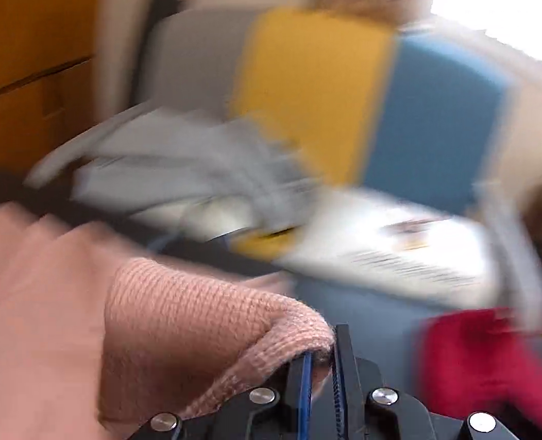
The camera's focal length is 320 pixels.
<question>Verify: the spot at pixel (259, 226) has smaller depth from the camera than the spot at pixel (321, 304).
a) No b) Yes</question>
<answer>a</answer>
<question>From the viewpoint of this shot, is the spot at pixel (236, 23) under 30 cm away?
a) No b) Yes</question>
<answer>a</answer>
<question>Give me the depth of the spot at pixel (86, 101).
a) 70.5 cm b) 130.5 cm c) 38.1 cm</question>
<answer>b</answer>
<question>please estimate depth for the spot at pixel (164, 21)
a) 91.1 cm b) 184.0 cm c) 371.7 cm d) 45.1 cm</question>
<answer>a</answer>
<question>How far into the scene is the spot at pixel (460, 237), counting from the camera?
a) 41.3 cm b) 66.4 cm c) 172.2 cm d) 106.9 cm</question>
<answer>b</answer>
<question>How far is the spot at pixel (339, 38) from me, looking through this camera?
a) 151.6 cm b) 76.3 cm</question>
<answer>b</answer>
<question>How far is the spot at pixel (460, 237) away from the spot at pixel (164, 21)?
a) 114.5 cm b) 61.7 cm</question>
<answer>a</answer>
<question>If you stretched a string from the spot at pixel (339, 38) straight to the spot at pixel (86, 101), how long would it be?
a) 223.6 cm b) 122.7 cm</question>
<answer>b</answer>
